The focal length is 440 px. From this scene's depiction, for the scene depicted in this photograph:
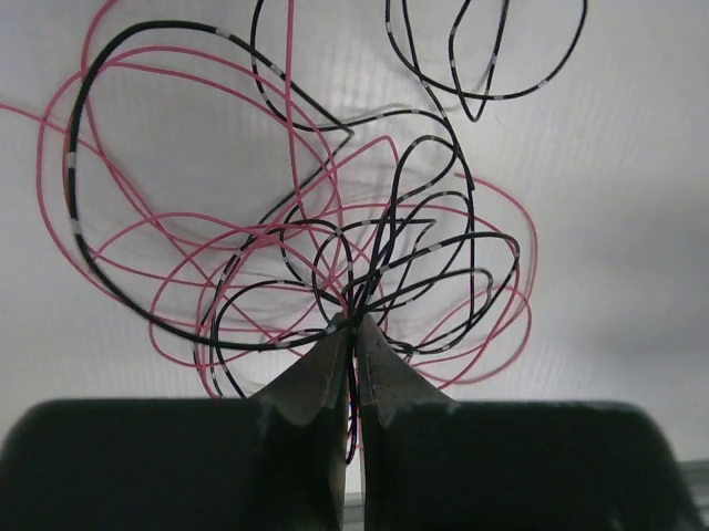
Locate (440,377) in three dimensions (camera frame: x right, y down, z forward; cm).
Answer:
(5.1, 5.2, 22.5)

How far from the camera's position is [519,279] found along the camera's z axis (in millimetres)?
206

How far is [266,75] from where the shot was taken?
0.150 meters

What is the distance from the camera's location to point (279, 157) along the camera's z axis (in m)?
0.159

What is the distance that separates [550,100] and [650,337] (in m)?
0.156

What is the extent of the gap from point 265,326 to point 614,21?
187 millimetres

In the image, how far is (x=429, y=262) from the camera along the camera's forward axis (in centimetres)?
19.1

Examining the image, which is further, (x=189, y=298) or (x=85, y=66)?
(x=189, y=298)

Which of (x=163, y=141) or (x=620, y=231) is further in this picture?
(x=620, y=231)

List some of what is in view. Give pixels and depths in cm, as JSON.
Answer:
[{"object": "white tabletop", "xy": [622, 221], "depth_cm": 20.2}]

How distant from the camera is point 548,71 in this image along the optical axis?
6.50 inches

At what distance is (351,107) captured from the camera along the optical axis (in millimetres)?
158

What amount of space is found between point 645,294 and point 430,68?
0.170 metres

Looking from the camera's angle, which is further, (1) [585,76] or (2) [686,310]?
(2) [686,310]

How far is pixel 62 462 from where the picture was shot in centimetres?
3.1

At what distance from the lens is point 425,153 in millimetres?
169

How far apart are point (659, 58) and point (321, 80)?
140mm

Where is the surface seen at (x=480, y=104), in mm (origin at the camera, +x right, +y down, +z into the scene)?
(54, -68, 166)
